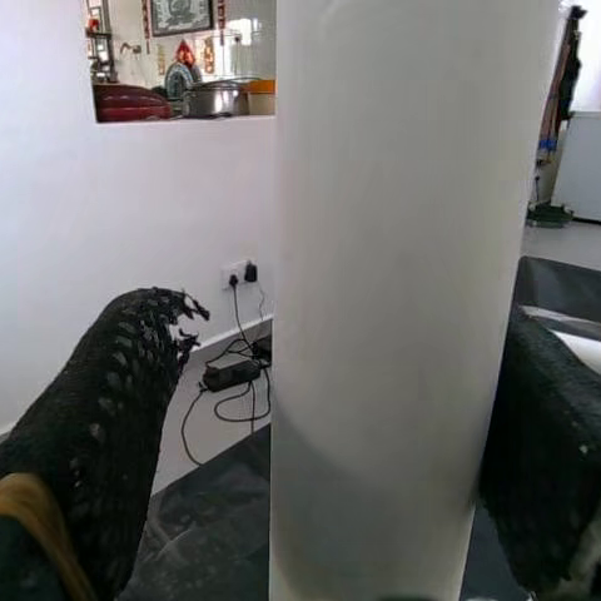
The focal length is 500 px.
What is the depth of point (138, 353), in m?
0.075
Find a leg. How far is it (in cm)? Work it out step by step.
Position in the image: (407, 301)
Opposite edges: (275, 298), (509, 301)
Span in the image = sqrt((509 - 275)^2 + (301 - 298)^2) = 234 px
Real span: about 3.1 cm
Distance from the camera = focal length * real span / span in the image = 500 * 3.1 / 234 = 6.6 cm
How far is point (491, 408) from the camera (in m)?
0.072
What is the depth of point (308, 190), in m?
0.064
